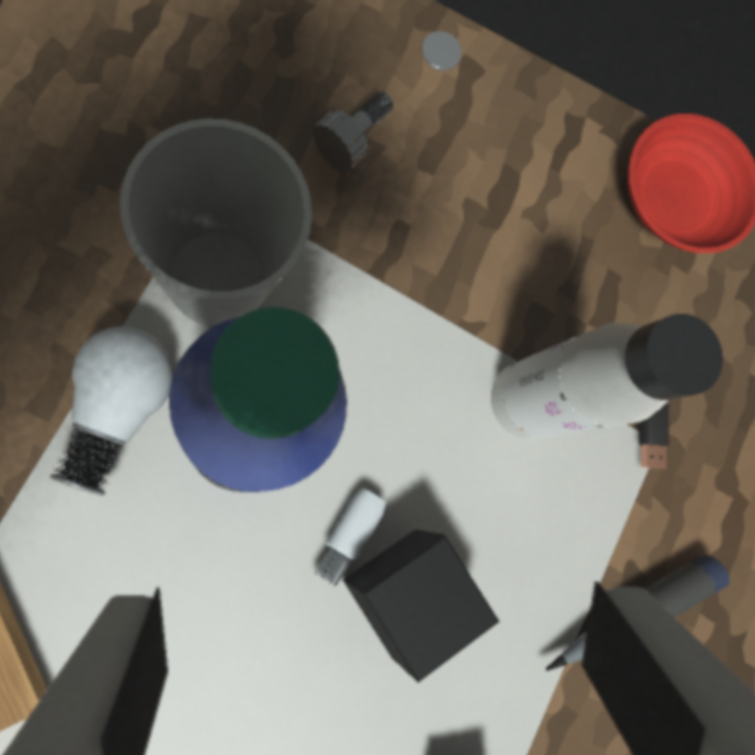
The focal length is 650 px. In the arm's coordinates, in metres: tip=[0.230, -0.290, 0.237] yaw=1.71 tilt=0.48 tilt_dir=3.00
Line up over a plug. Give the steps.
Plug: at (350, 535)
Going straight down, the gripper lands at: (264, 534)
Offset right in the picture ≈ 0.040 m
Offset up in the picture ≈ -0.002 m
Picture right, in the arm's axes = (cos(yaw), sin(yaw)) = (cos(1.71), sin(1.71)) = (-0.139, 0.990)
Picture up, in the arm's axes = (-sin(yaw), cos(yaw)) = (-0.990, -0.139)
Move = offset right × picture right + offset up × picture up = 0.040 × (-0.139, 0.990) + (-0.002) × (-0.990, -0.139) = (-0.004, 0.040) m
New position = tip + move = (0.230, -0.290) + (-0.004, 0.040) = (0.226, -0.250) m
Length of the move = √((-0.004)² + 0.040²) = 0.040 m
Already lined up (within 0.02 m)? 0.040 ≥ 0.02, so no
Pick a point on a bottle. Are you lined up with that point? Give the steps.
Bottle: at (263, 396)
Going straight down, the gripper lands at: (264, 534)
Offset right in the picture ≈ -0.013 m
Offset up in the picture ≈ 0.042 m
Picture right, in the arm's axes = (cos(yaw), sin(yaw)) = (cos(1.71), sin(1.71)) = (-0.139, 0.990)
Picture up, in the arm's axes = (-sin(yaw), cos(yaw)) = (-0.990, -0.139)
Move = offset right × picture right + offset up × picture up = -0.013 × (-0.139, 0.990) + 0.042 × (-0.990, -0.139) = (-0.040, -0.019) m
New position = tip + move = (0.230, -0.290) + (-0.040, -0.019) = (0.190, -0.309) m
Length of the move = √((-0.040)² + (-0.019)²) = 0.044 m
Lined up (within 0.02 m)? 0.044 ≥ 0.02, so no
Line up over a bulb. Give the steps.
Bulb: at (111, 401)
Going straight down, the gripper lands at: (264, 534)
Offset right in the picture ≈ -0.067 m
Offset up in the picture ≈ 0.059 m
Picture right, in the arm's axes = (cos(yaw), sin(yaw)) = (cos(1.71), sin(1.71)) = (-0.139, 0.990)
Picture up, in the arm's axes = (-sin(yaw), cos(yaw)) = (-0.990, -0.139)
Move = offset right × picture right + offset up × picture up = -0.067 × (-0.139, 0.990) + 0.059 × (-0.990, -0.139) = (-0.049, -0.075) m
New position = tip + move = (0.230, -0.290) + (-0.049, -0.075) = (0.181, -0.365) m
Length of the move = √((-0.049)² + (-0.075)²) = 0.090 m
Already lined up (within 0.02 m)? 0.090 ≥ 0.02, so no
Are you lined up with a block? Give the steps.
Block: at (421, 602)
Going straight down, the gripper lands at: (264, 534)
Offset right in the picture ≈ 0.065 m
Offset up in the picture ≈ -0.028 m
Picture right, in the arm's axes = (cos(yaw), sin(yaw)) = (cos(1.71), sin(1.71)) = (-0.139, 0.990)
Picture up, in the arm's axes = (-sin(yaw), cos(yaw)) = (-0.990, -0.139)
Move = offset right × picture right + offset up × picture up = 0.065 × (-0.139, 0.990) + (-0.028) × (-0.990, -0.139) = (0.019, 0.068) m
New position = tip + move = (0.230, -0.290) + (0.019, 0.068) = (0.249, -0.222) m
Length of the move = √(0.019² + 0.068²) = 0.071 m
Lined up (within 0.02 m)? 0.071 ≥ 0.02, so no
